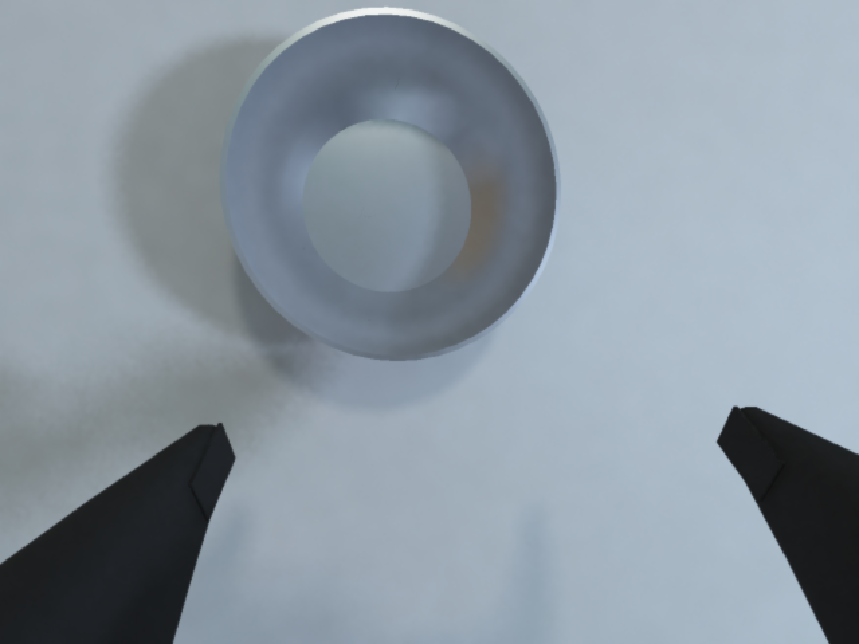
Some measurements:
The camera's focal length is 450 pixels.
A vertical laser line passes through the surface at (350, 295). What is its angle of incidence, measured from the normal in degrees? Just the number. 39
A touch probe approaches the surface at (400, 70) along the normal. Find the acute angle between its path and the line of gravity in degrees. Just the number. 55
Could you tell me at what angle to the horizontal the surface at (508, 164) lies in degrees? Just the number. 55
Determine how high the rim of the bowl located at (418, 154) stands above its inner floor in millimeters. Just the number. 32
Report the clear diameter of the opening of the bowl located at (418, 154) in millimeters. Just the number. 94
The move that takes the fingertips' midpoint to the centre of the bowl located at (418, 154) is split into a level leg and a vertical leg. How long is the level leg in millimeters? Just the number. 57
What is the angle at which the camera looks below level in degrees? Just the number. 77
